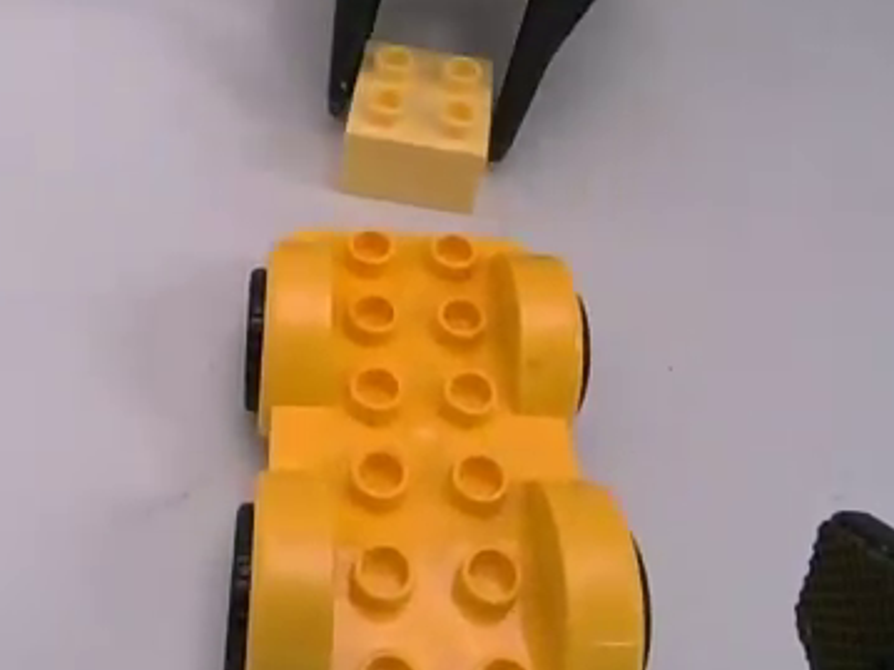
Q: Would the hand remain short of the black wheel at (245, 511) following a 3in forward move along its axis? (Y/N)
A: N
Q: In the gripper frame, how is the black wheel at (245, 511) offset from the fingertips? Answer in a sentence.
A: In the end effector's own frame, reaching the black wheel at (245, 511) takes a move of 0.6in to the left, 1.3in down and 1.8in forward.
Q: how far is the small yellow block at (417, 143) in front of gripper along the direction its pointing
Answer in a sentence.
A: Ignoring sideways offset, the small yellow block at (417, 143) is ahead of the fingertips along the approach axis by 5.2in.
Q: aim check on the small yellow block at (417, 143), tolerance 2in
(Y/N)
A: Y
